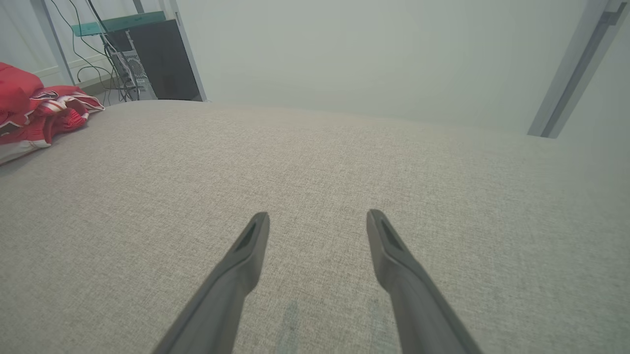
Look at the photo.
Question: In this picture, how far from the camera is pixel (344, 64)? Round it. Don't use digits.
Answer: Sixty-two centimetres.

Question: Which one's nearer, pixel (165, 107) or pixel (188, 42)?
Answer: Pixel (165, 107).

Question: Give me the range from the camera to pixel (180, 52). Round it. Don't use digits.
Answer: One hundred fifty-four centimetres.

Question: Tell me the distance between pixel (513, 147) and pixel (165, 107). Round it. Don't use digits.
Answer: Fifty-four centimetres.

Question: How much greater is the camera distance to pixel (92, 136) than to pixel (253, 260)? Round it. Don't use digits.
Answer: Twenty-seven centimetres.

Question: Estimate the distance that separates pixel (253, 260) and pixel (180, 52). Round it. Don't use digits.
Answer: One hundred ninety-five centimetres.

